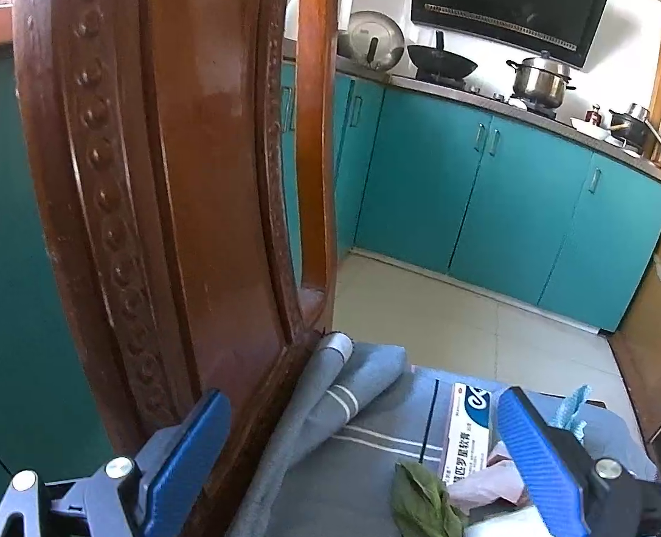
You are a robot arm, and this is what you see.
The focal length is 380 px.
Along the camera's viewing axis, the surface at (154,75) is 4.6 in out.
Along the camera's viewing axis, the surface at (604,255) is 48.0 in out.
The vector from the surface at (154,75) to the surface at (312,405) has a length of 9.3 in.
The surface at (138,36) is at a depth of 4.0 in.
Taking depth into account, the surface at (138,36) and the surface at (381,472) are 13.5 in apart.
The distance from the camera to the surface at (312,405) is 10.4 in.
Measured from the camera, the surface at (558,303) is 54.2 in away.
